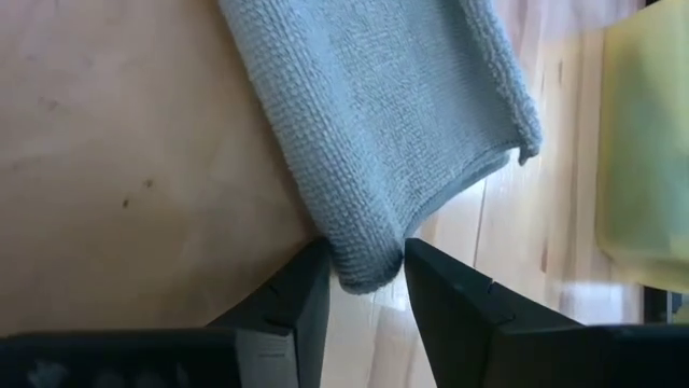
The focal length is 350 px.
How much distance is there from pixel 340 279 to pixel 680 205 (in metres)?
0.30

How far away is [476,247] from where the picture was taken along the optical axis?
166 mm

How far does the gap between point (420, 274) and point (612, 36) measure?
40.3cm

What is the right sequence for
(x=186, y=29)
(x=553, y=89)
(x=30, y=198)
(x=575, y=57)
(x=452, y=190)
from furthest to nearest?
(x=575, y=57)
(x=553, y=89)
(x=452, y=190)
(x=186, y=29)
(x=30, y=198)

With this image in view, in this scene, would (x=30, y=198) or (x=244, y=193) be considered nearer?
(x=30, y=198)

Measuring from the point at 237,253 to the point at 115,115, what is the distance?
0.138 ft

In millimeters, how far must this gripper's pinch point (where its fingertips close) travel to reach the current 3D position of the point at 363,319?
24

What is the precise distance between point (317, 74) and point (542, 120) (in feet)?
0.64

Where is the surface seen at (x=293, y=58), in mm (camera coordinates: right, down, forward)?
(-13, -36, 93)

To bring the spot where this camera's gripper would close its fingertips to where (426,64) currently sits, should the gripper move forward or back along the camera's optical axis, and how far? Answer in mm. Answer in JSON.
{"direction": "forward", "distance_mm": 32}

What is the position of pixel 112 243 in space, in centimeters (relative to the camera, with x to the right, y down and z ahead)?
(-4.9, 1.1, 7.3)

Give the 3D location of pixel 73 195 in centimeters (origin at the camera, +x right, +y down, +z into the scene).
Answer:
(-5.4, 0.0, 6.9)

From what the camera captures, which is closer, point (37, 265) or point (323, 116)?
point (37, 265)

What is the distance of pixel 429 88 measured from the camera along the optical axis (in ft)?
0.46

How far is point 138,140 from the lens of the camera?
7.7 centimetres

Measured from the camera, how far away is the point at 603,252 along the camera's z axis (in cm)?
29.8

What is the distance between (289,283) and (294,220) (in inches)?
1.21

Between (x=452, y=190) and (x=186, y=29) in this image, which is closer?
(x=186, y=29)

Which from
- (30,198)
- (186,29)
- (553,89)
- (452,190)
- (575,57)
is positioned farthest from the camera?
(575,57)

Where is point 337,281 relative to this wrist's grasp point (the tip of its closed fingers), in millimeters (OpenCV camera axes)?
(-12, 9, 1)

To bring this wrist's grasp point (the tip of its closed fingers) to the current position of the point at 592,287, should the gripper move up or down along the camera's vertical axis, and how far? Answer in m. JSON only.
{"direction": "down", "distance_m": 0.056}

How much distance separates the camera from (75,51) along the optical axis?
71 mm

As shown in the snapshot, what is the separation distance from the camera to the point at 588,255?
274 mm

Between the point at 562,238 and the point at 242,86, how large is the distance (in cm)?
23.9

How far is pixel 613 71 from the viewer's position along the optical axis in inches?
13.26

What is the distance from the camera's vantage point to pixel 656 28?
322 mm

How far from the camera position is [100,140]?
0.07 meters
